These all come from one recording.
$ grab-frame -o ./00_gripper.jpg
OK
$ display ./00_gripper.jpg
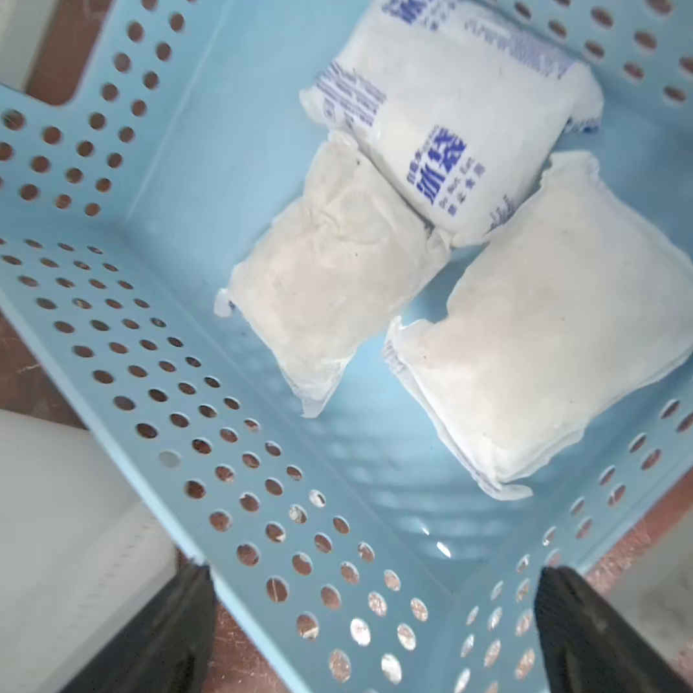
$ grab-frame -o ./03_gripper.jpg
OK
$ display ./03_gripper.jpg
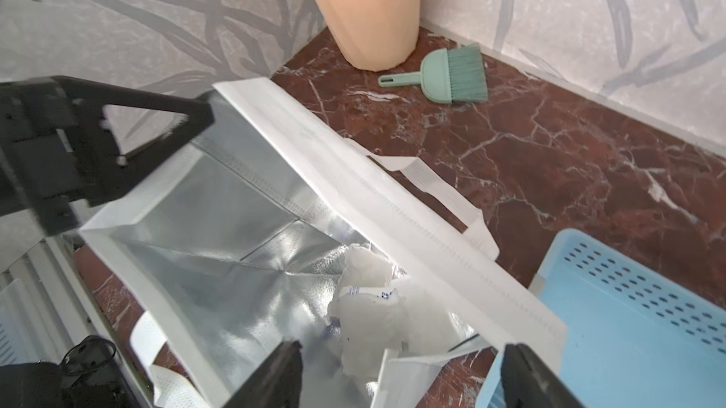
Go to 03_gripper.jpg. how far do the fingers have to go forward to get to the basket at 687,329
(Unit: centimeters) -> 17.8cm
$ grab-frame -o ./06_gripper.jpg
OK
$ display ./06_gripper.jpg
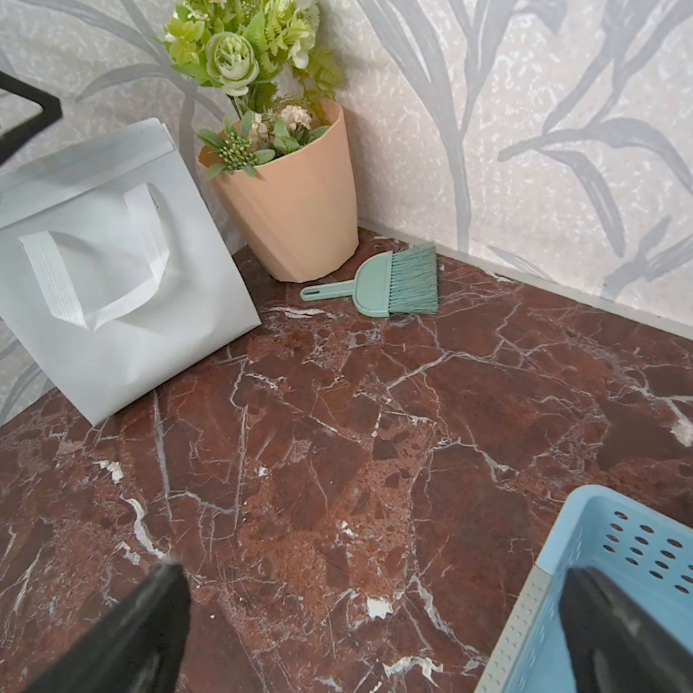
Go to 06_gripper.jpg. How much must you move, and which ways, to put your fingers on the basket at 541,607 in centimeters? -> Right: 9.8cm, then down: 16.3cm, then forward: 10.2cm
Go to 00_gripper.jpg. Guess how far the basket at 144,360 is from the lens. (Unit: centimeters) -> 20.0cm
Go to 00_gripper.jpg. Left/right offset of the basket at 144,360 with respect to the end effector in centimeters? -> Left: 10.7cm
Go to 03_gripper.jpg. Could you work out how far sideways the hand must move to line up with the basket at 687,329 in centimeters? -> Right: 31.5cm
